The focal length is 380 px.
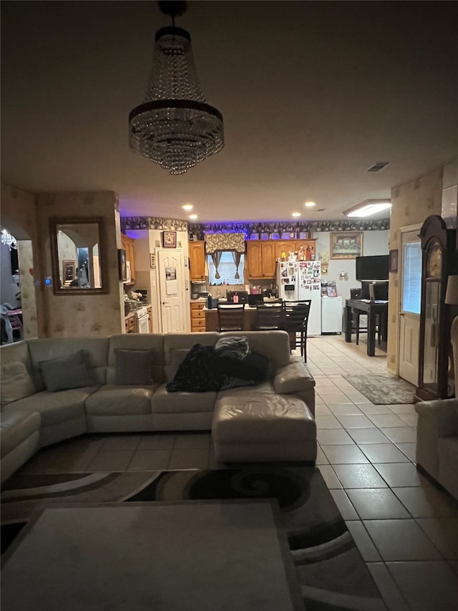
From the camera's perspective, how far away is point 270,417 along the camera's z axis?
2.83 m

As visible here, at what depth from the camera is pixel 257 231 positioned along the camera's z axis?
872 cm

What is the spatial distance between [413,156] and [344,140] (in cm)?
99

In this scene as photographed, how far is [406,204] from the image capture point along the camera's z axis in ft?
16.1

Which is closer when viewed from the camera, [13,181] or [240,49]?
[240,49]

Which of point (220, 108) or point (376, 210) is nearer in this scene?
point (220, 108)

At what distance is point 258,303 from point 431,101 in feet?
14.2

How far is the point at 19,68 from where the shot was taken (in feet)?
6.70

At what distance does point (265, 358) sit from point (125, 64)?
2.63 metres

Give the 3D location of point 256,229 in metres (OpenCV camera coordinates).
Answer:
(0.63, -1.73, 8.71)

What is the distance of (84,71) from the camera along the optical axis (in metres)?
2.09

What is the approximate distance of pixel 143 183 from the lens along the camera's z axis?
4617mm

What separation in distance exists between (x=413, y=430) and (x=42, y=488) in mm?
3128

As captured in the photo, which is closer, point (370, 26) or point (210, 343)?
point (370, 26)

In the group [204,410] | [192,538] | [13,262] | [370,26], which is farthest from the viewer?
[13,262]

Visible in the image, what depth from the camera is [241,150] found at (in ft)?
11.4

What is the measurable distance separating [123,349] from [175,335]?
0.54 meters

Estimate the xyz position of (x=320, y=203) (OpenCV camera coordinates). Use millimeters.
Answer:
(1508, -1679, 6305)

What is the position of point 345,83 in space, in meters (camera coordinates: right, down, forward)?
(0.69, -1.32, 2.27)

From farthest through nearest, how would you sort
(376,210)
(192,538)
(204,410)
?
(376,210), (204,410), (192,538)

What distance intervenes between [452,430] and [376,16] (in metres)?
2.42

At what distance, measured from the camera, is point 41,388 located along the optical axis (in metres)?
3.66

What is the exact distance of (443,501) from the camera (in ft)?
8.01
